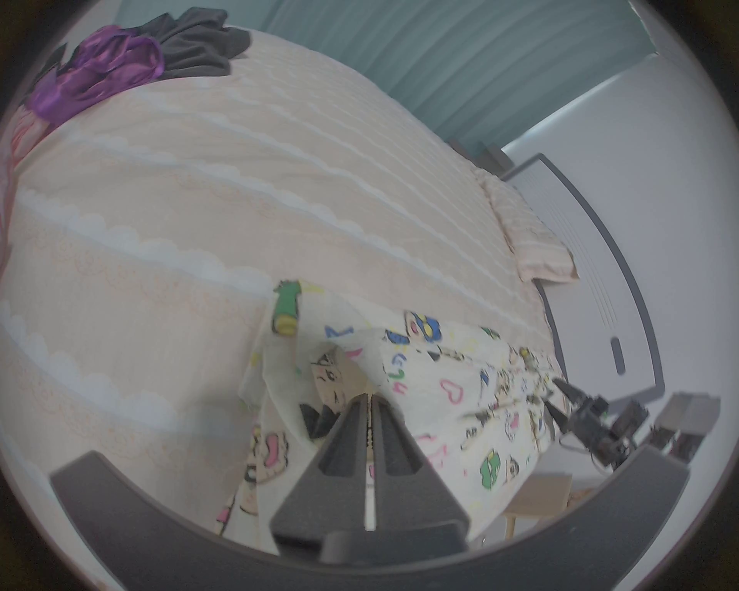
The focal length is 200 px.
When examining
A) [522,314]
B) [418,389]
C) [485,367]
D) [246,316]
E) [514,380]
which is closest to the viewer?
[246,316]

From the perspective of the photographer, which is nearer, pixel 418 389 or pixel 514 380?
pixel 418 389

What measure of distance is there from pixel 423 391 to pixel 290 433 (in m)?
0.082

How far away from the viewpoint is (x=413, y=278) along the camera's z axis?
0.197 m

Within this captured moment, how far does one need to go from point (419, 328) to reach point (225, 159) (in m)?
0.209

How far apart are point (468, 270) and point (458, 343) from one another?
157mm

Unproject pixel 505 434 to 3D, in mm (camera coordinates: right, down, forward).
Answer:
(166, 169, 181)

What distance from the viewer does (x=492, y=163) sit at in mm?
1131

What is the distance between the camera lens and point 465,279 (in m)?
0.275

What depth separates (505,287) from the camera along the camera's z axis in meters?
0.404

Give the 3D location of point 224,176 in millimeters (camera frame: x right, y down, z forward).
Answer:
(-107, -88, 114)

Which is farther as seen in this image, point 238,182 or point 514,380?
point 514,380

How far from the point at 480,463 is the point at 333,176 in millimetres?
326

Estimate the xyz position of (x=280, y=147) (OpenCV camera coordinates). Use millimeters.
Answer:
(-86, -146, 158)

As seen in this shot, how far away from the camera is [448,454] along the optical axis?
0.122 metres

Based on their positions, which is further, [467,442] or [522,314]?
[522,314]

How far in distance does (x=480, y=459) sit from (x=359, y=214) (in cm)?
27.2

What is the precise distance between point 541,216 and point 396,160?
1067 mm

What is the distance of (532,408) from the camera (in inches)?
9.20

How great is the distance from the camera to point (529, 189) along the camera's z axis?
91.1 centimetres

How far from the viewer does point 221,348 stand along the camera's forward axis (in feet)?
0.276

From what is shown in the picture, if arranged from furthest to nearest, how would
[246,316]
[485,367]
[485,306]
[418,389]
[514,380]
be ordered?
[485,306] → [514,380] → [485,367] → [418,389] → [246,316]

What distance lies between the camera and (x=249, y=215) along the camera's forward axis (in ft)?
0.384
